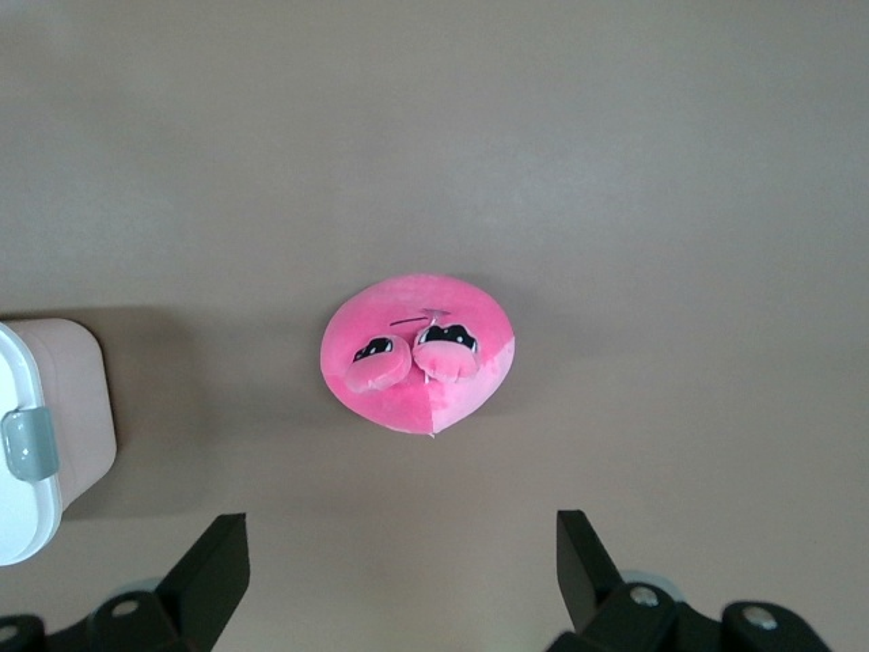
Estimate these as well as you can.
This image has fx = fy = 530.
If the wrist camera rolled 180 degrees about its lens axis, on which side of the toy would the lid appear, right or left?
right
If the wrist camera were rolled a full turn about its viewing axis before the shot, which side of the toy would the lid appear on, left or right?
left
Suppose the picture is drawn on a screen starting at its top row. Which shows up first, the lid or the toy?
the toy
